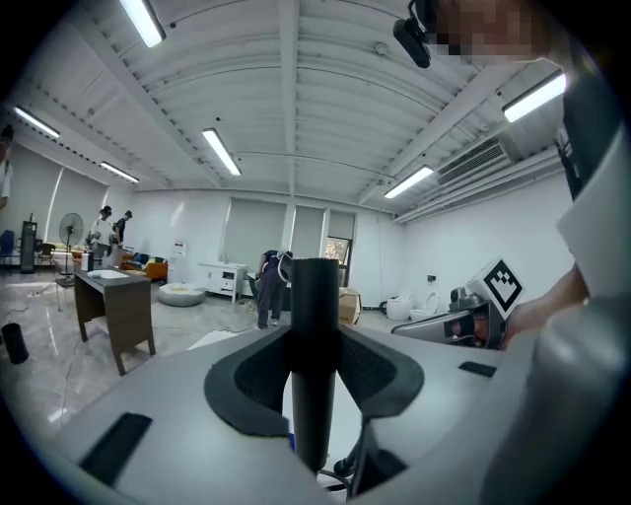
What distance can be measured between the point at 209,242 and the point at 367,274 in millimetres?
4203

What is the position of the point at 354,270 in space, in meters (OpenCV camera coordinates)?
(1.115, 0.443, 3.850)

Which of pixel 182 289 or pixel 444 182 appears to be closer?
pixel 444 182

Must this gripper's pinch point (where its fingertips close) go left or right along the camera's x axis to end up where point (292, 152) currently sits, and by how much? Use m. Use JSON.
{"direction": "left", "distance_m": 0.322}

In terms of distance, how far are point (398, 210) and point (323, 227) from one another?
84.91 inches

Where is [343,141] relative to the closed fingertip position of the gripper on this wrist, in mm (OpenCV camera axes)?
(448, -1717, 1742)

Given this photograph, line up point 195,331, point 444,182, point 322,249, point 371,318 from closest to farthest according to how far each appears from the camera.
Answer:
point 195,331, point 444,182, point 371,318, point 322,249

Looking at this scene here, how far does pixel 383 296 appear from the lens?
384.2cm

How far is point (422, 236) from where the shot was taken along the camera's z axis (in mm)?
3232

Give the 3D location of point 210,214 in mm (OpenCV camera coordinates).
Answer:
(-2627, -1024, 3311)

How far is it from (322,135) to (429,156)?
165.4cm

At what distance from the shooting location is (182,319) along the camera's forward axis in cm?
168.7

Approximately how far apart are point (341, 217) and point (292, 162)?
2123 mm

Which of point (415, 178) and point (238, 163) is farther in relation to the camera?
point (238, 163)

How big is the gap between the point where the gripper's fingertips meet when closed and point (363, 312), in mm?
3907

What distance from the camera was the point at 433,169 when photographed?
1.602 meters

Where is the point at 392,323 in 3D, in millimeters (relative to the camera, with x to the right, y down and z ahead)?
(1764, 1517, 2855)

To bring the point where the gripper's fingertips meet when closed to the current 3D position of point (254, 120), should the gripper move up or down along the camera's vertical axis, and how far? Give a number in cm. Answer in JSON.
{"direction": "up", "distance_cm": 188.4}

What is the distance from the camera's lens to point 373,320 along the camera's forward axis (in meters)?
3.002

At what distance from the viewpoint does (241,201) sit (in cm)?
360.1

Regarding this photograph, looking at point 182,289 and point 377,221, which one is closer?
point 182,289

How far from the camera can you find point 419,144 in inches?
55.13

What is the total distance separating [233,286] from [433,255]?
448.6 cm

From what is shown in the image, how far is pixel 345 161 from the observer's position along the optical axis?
2317 mm

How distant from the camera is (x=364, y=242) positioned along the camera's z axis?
389.0 cm

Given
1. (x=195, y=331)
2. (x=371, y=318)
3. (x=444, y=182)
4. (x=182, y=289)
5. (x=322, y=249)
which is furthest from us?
(x=322, y=249)

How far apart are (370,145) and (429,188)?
1756mm
